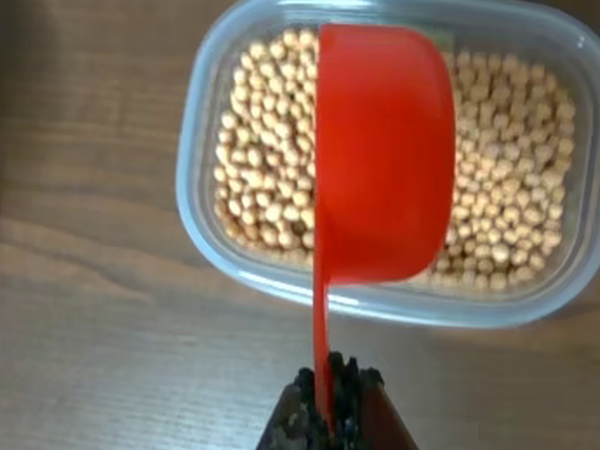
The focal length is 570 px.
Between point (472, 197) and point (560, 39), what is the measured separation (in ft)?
0.218

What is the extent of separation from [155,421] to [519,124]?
0.226 m

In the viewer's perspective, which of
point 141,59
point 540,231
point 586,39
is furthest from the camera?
point 141,59

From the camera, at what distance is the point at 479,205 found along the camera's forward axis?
0.226 metres

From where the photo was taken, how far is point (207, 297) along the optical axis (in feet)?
0.950

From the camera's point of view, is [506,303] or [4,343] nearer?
[506,303]

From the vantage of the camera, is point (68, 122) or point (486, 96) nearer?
point (486, 96)

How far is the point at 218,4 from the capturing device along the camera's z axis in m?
0.293

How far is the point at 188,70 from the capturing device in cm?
29.5

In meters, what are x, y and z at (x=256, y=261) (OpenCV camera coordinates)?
(-0.016, 0.014, 0.217)

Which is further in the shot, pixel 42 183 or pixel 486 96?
pixel 42 183

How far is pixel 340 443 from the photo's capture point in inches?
3.00

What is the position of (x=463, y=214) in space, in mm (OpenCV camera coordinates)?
(67, -4, 229)

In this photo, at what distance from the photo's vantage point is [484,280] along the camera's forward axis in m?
0.216

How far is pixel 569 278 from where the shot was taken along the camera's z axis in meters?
0.196

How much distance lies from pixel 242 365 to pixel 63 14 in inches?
8.33

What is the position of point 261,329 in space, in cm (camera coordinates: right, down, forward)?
(-1.9, 5.2, 28.4)

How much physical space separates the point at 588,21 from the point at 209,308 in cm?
23.2

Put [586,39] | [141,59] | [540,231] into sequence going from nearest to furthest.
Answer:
1. [586,39]
2. [540,231]
3. [141,59]

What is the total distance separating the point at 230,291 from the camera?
288 millimetres

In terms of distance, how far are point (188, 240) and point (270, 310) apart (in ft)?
0.182

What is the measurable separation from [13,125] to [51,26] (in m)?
0.058

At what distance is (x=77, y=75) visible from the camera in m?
0.306
